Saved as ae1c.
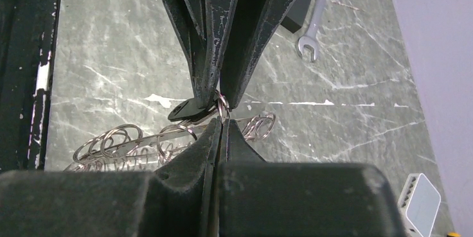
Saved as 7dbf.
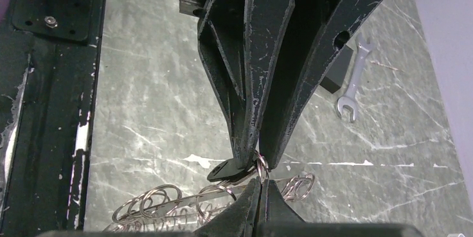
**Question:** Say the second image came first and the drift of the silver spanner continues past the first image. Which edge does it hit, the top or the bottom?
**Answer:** the top

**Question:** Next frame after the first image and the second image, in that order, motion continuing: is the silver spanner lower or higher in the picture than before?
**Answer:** lower

